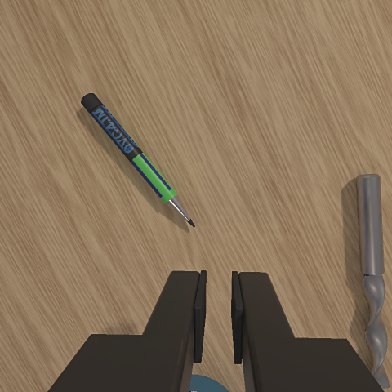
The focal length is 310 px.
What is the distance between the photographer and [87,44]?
0.616 feet

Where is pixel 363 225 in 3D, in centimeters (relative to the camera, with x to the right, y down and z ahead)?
(9.5, 1.6, 17.0)

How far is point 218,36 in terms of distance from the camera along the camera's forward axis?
17.8cm

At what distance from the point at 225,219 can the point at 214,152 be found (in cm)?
4.0

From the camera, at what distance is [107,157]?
194mm

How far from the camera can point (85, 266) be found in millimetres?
204

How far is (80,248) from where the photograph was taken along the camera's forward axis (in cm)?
20.3

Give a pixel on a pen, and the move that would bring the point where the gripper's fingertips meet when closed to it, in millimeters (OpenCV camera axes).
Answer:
(134, 154), offset (-45, -66, 45)

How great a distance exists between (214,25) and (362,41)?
0.084 meters

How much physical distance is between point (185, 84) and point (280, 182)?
0.080 meters

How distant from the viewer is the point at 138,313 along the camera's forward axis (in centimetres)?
20.3

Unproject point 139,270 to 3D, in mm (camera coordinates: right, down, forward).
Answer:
(-35, 47, 200)

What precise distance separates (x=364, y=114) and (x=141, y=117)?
0.130 meters

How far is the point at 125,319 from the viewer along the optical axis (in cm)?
20.4

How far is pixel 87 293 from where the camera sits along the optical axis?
0.674 feet
